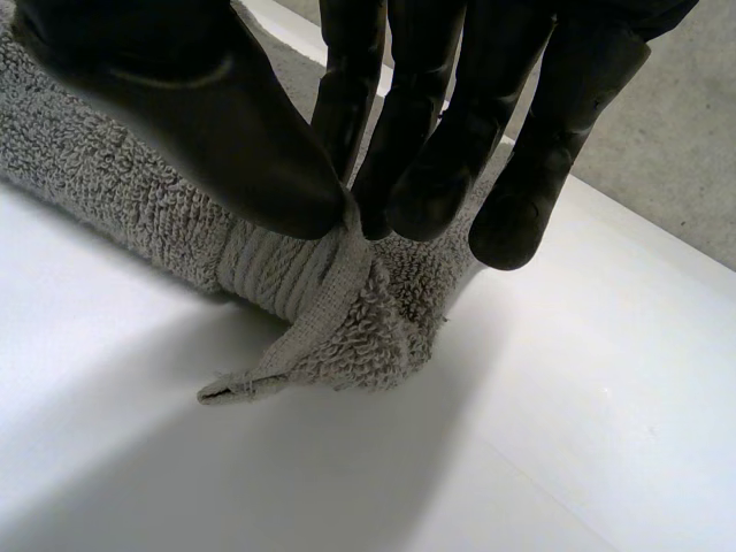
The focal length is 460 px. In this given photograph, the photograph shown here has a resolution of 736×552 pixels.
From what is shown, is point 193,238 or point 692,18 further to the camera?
point 692,18

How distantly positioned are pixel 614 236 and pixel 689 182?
157 millimetres

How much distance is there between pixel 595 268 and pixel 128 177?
1.238 feet

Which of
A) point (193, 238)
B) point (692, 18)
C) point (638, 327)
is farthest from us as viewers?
point (692, 18)

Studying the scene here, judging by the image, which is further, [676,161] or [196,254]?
[676,161]

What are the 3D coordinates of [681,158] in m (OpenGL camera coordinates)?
(0.383, 0.138, -0.541)

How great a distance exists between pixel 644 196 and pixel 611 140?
0.082 meters

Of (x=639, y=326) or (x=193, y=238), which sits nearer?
(x=193, y=238)

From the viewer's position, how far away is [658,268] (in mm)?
459

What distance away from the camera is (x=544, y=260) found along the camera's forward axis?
0.383 metres

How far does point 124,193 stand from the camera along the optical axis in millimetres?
201

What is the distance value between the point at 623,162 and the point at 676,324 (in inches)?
10.65

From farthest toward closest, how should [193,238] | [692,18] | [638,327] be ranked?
[692,18] > [638,327] > [193,238]

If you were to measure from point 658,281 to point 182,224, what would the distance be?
1.440ft

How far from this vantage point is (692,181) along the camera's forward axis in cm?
54.3

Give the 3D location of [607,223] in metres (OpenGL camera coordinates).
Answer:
(0.271, 0.054, -0.501)

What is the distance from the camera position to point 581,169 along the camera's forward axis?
0.601m

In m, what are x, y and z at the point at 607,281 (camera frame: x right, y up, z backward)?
(0.215, -0.008, -0.398)

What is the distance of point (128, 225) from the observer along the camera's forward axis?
20.4 cm

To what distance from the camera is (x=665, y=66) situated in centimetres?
52.3

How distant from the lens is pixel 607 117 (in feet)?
1.863

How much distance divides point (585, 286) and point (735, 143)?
1.039 ft

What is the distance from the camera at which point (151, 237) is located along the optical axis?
20.4 cm
